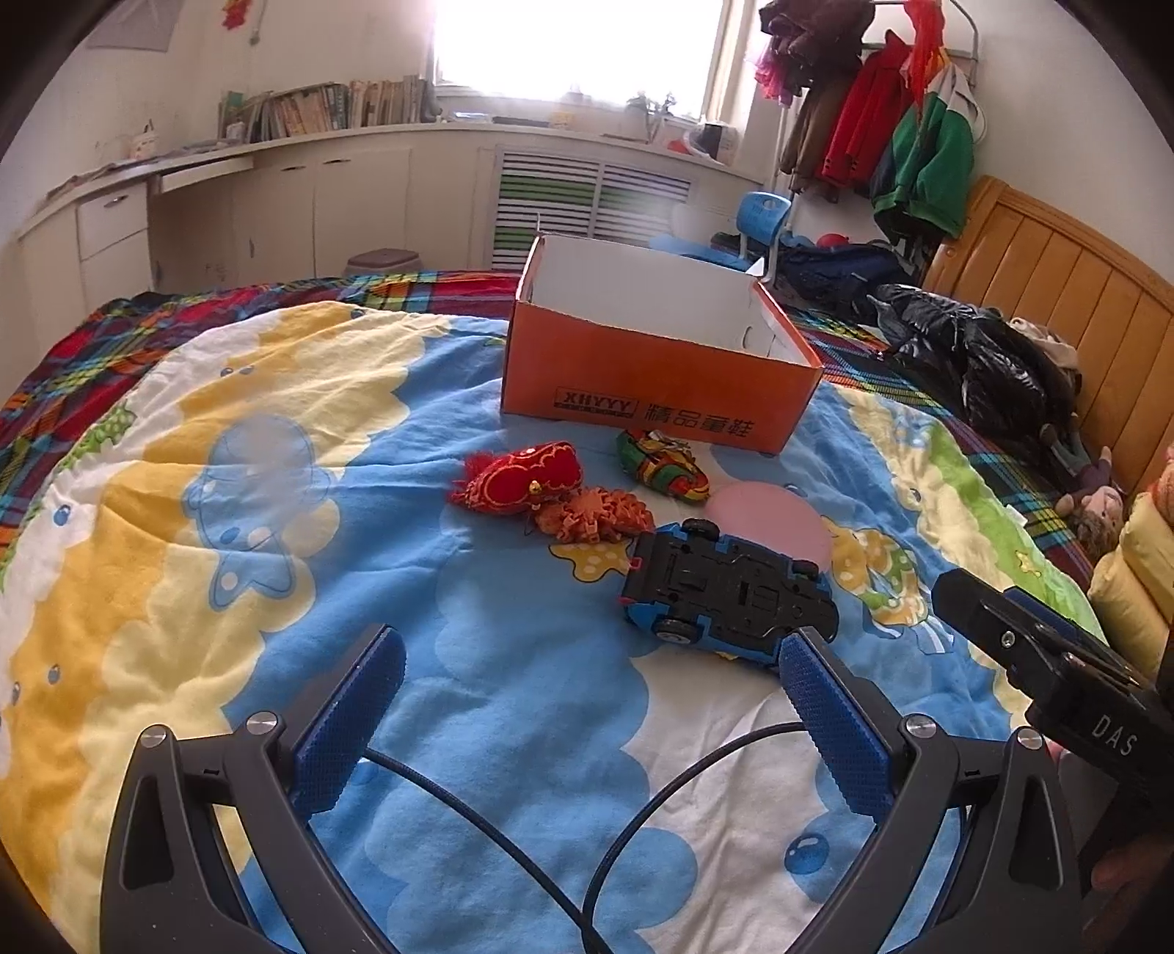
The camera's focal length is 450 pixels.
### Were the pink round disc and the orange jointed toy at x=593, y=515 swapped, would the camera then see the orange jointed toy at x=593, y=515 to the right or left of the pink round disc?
right

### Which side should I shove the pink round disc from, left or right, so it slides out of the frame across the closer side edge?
left

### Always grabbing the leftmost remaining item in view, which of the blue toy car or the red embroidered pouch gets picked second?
the blue toy car

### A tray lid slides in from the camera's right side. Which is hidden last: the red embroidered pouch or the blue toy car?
the red embroidered pouch

